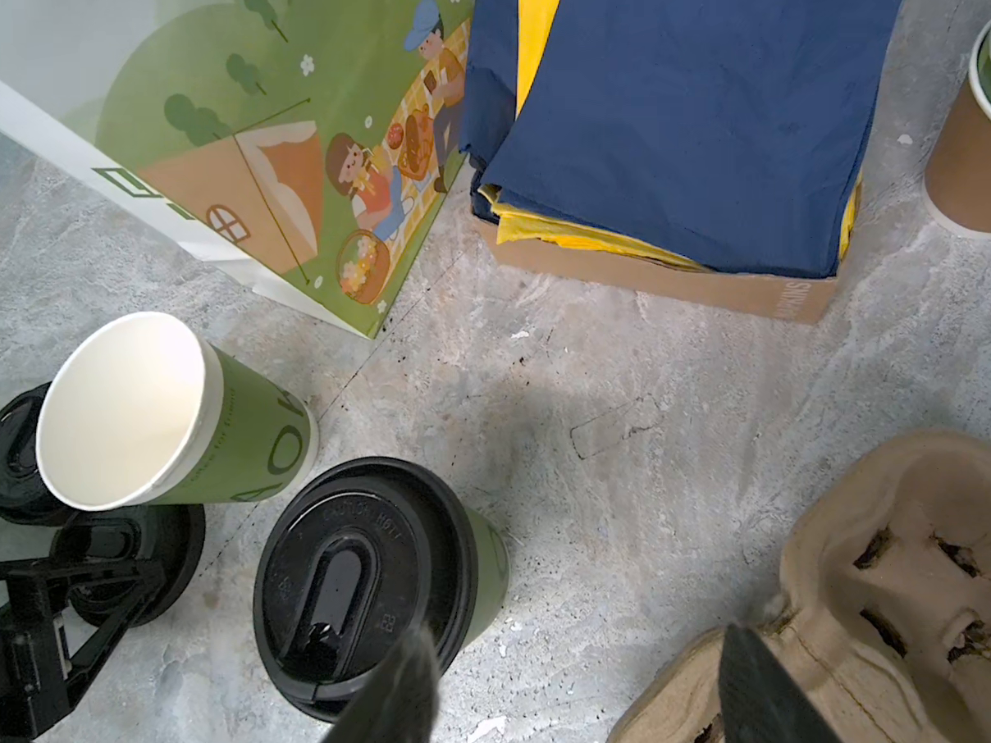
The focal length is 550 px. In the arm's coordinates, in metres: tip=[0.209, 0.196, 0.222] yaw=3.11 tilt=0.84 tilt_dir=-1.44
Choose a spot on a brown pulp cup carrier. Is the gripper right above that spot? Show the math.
Brown pulp cup carrier: pixel (954, 635)
Going straight down, the gripper lands at: (640, 596)
Error right in the image: about 0.133 m
Error up in the image: about -0.012 m
Image right, in the arm's axes = (cos(yaw), sin(yaw)) = (cos(3.11), sin(3.11)) = (-1.000, 0.032)
Image up, in the arm's axes = (-sin(yaw), cos(yaw)) = (-0.032, -1.000)
Move = error right * image right + error up * image up = 0.133 * (-1.000, 0.032) + (-0.012) * (-0.032, -1.000) = (-0.133, 0.016) m
New position = tip + move = (0.209, 0.196) + (-0.133, 0.016) = (0.076, 0.212) m
Distance to move = sqrt((-0.133)^2 + 0.016^2) = 0.134 m
Lined up (within 0.02 m)? 0.134 >= 0.02, so no
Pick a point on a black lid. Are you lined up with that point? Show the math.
Black lid: pixel (368, 553)
Going straight down, the gripper lands at: (640, 596)
Error right in the image: about -0.092 m
Error up in the image: about 0.018 m
Image right, in the arm's axes = (cos(yaw), sin(yaw)) = (cos(3.11), sin(3.11)) = (-1.000, 0.032)
Image up, in the arm's axes = (-sin(yaw), cos(yaw)) = (-0.032, -1.000)
Move = error right * image right + error up * image up = -0.092 * (-1.000, 0.032) + 0.018 * (-0.032, -1.000) = (0.091, -0.021) m
New position = tip + move = (0.209, 0.196) + (0.091, -0.021) = (0.300, 0.175) m
Distance to move = sqrt(0.091^2 + (-0.021)^2) = 0.093 m
Lined up (within 0.02 m)? 0.093 >= 0.02, so no
